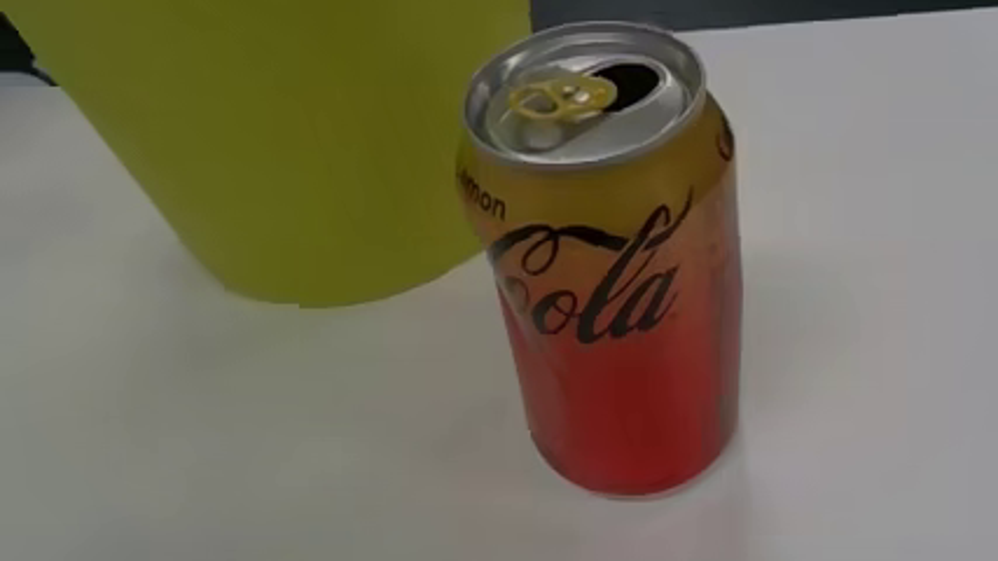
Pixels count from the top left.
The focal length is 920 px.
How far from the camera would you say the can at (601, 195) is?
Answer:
18.4 centimetres
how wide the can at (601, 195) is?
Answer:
5.6 centimetres
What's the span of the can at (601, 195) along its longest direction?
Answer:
12.4 centimetres
